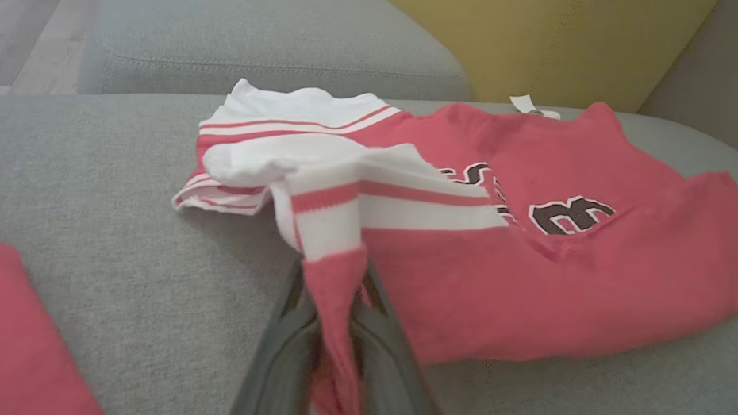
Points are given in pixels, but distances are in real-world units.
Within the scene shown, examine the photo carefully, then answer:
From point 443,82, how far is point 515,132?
0.990 ft

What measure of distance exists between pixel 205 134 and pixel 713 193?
14.78 inches

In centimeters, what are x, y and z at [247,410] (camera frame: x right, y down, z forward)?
(-1.9, 3.2, 5.8)

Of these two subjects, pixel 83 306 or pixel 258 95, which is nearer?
pixel 83 306

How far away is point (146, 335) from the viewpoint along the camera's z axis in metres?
0.14

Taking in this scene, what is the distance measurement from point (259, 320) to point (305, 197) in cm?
9.8

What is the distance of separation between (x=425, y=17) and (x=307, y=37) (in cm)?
37.1

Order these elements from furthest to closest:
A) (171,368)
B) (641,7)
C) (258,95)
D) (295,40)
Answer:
(641,7) > (295,40) > (258,95) > (171,368)

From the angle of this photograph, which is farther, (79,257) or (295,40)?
(295,40)

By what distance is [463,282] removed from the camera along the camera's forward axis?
0.13 meters

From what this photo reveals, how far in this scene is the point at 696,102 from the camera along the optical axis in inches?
27.48

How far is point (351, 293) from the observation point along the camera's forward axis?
81 millimetres

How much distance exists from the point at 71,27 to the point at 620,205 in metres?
1.60

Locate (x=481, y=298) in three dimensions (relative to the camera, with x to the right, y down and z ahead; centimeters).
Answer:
(3.8, 3.1, 13.4)

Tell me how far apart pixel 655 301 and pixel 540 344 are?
0.10m

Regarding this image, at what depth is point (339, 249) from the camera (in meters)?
0.08

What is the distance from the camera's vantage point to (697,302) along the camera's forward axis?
8.65 inches

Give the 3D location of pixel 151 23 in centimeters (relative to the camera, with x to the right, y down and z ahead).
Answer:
(-26.9, -22.9, 45.9)

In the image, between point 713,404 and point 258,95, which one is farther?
point 258,95

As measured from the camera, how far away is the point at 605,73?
0.64 metres

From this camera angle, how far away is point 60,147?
21.6 centimetres

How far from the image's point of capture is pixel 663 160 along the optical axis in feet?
1.36

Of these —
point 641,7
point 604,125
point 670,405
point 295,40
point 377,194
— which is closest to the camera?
point 377,194
